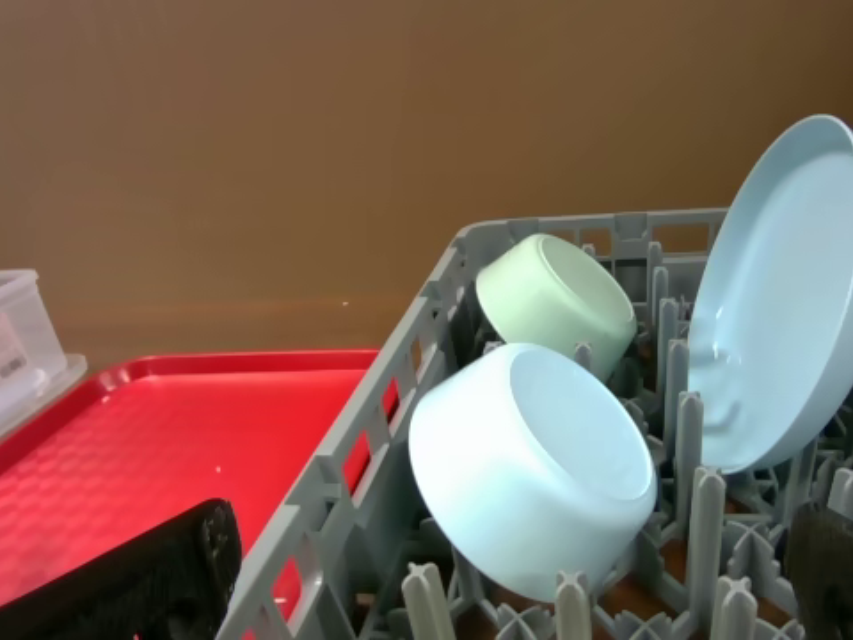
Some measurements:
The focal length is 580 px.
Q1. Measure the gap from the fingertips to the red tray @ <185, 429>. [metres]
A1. 0.439 m.

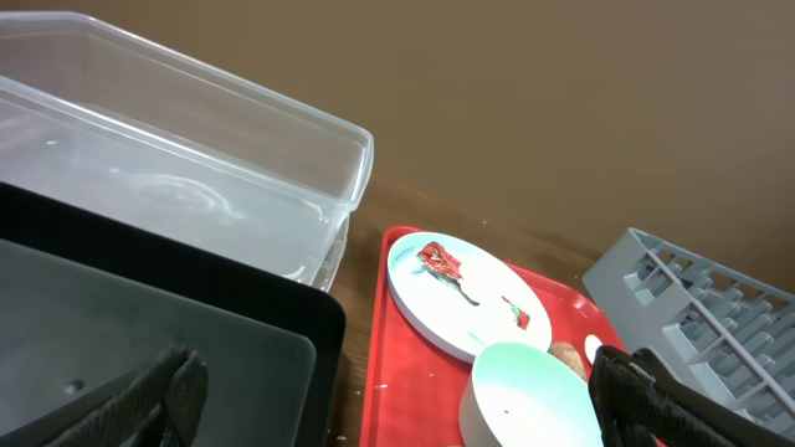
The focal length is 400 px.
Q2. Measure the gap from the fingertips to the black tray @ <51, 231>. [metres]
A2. 0.293 m.

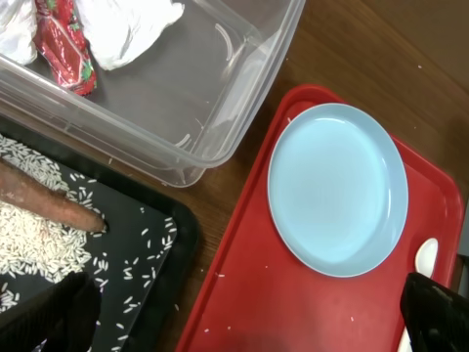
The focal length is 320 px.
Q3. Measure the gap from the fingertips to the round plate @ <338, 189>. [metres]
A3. 0.278 m.

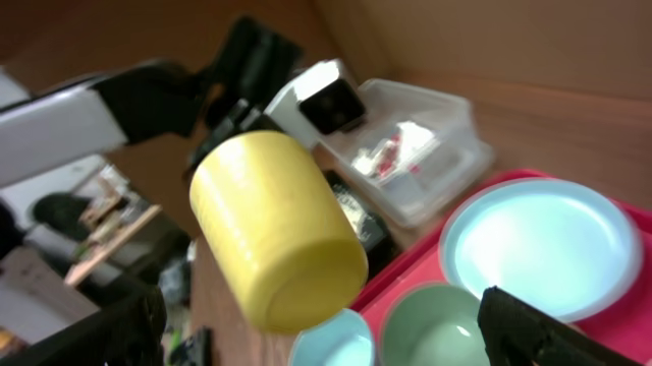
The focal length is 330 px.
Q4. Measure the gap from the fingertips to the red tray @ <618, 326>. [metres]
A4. 0.329 m.

